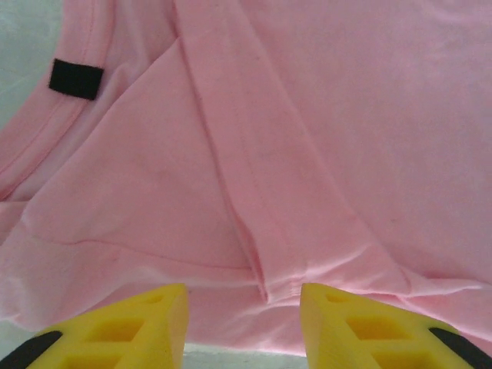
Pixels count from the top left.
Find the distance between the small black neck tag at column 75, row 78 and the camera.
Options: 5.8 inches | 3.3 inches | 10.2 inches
5.8 inches
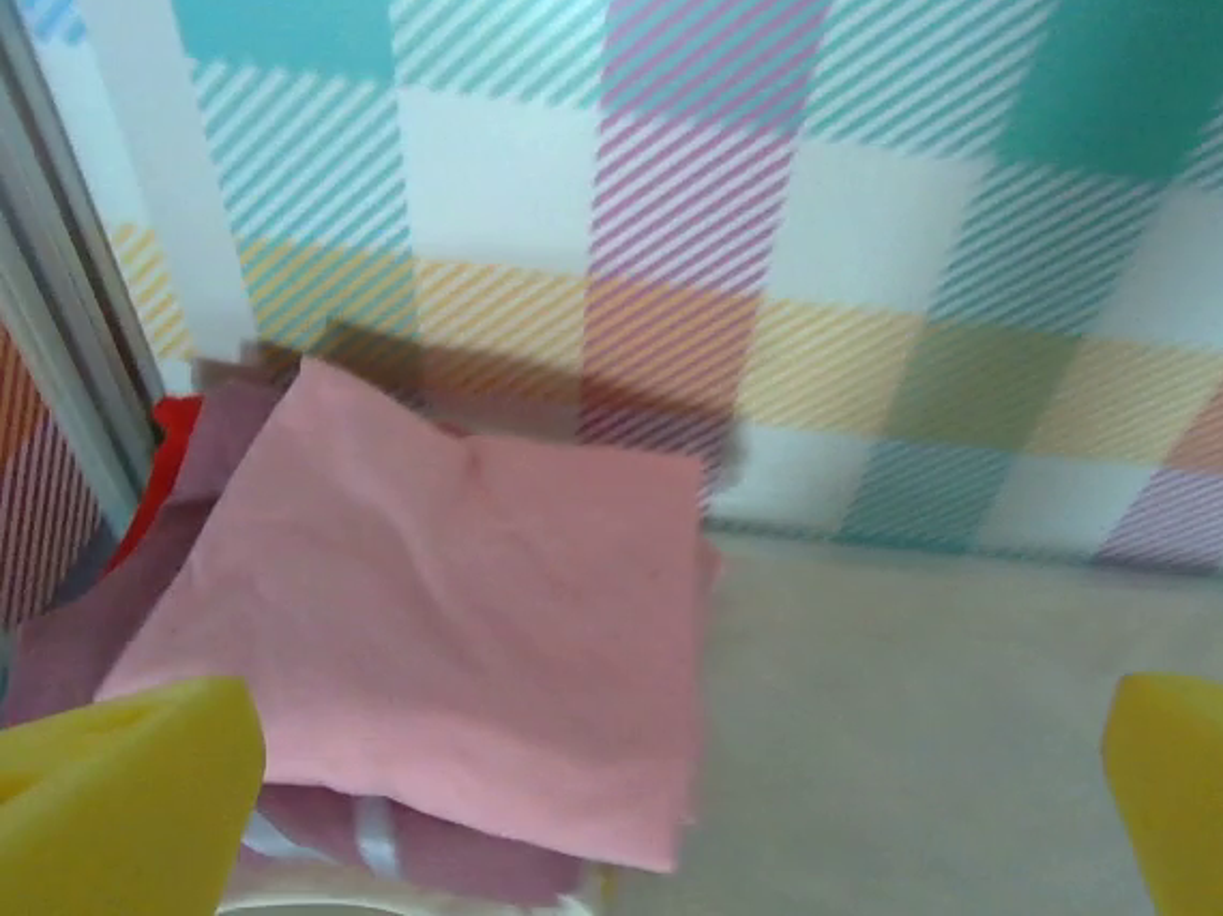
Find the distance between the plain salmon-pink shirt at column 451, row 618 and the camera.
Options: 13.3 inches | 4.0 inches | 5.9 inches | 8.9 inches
13.3 inches
